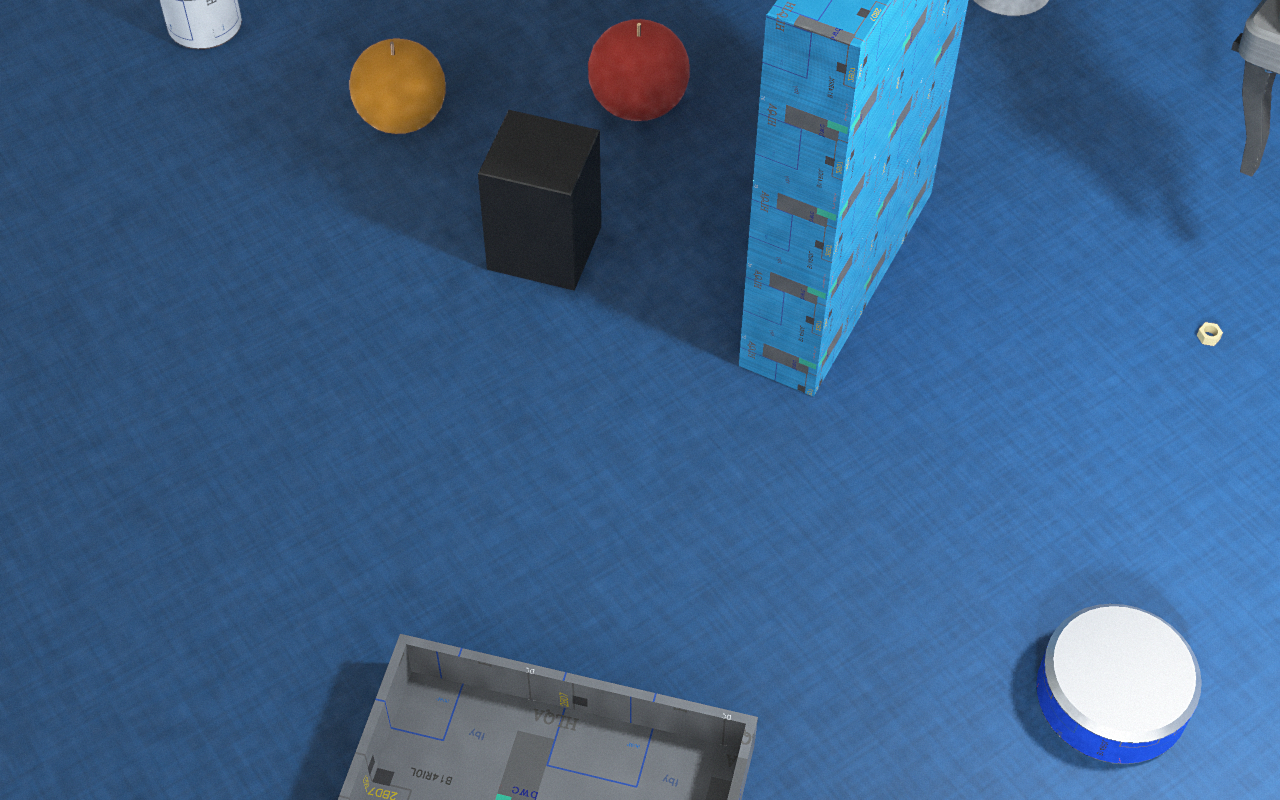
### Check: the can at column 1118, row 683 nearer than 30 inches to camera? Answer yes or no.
no

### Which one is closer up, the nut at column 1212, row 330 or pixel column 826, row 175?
pixel column 826, row 175

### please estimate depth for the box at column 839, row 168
~39.8 inches

